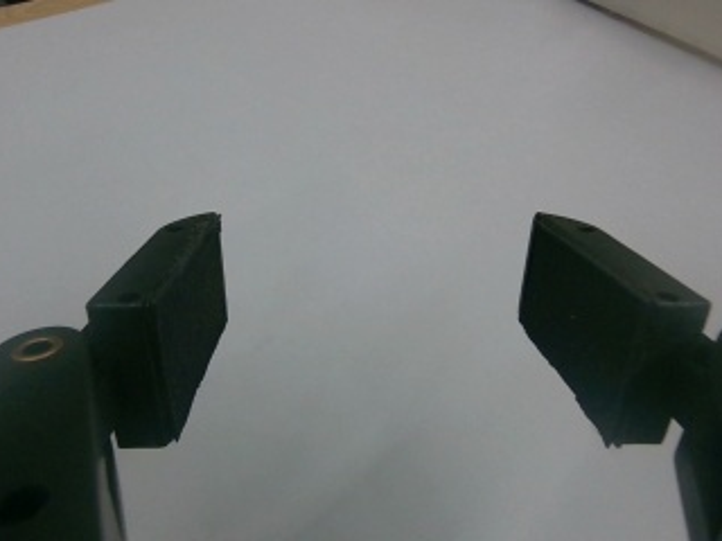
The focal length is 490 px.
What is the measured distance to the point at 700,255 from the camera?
0.231 meters

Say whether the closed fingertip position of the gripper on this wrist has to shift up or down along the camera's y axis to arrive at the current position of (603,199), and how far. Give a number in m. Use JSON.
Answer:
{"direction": "up", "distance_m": 0.031}

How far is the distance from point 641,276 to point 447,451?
0.327 ft

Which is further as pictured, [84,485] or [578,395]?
[578,395]

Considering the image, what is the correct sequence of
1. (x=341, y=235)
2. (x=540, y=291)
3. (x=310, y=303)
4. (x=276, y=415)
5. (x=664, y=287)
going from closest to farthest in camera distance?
(x=664, y=287) < (x=540, y=291) < (x=276, y=415) < (x=310, y=303) < (x=341, y=235)

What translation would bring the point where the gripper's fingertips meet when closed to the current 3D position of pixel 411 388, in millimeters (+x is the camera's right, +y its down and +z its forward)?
(17, 46, 65)

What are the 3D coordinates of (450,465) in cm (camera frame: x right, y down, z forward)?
(2.8, 6.3, 15.8)

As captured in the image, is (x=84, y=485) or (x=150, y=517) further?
(x=150, y=517)

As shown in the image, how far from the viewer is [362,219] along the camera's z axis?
0.223 meters

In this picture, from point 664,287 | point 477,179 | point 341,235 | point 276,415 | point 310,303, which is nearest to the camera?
point 664,287

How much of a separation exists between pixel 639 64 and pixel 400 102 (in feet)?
0.615

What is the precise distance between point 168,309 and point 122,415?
18 mm

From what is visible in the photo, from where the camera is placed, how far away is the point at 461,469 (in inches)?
6.18

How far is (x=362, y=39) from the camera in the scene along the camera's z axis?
333 millimetres

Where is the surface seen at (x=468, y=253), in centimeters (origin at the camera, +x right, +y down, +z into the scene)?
(4.7, -0.7, 21.7)

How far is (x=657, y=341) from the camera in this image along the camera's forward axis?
7.6cm

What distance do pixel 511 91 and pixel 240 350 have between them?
0.779 ft

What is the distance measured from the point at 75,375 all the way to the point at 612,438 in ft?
0.278

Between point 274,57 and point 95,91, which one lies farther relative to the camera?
point 274,57

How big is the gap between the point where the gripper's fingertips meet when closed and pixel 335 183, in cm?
13.6

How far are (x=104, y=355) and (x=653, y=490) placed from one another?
0.170 metres

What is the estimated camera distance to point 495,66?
326 millimetres

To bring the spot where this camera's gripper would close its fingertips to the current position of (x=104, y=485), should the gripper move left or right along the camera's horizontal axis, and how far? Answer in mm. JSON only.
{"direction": "left", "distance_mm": 29}

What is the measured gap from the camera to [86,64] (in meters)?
0.283

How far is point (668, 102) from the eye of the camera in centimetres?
31.8

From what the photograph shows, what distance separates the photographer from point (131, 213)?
212 mm

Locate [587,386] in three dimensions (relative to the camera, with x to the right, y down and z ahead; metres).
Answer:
(0.040, 0.021, 0.088)
